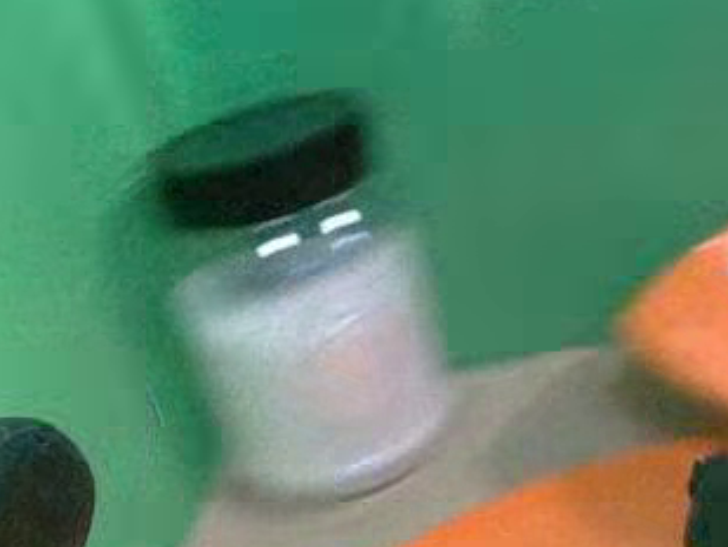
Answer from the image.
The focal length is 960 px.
- Under 830 millimeters from the camera, the point at [194, 515]?
(A) Yes
(B) No
- (A)
- How far into the scene is the point at [335, 482], counting from the camera?
(A) 2984 millimeters
(B) 1549 millimeters
(C) 804 millimeters
(D) 417 millimeters
- (D)
- What distance is the point at [166, 468] from the camera at?
(A) 407 millimeters
(B) 267 millimeters
(C) 621 millimeters
- (A)
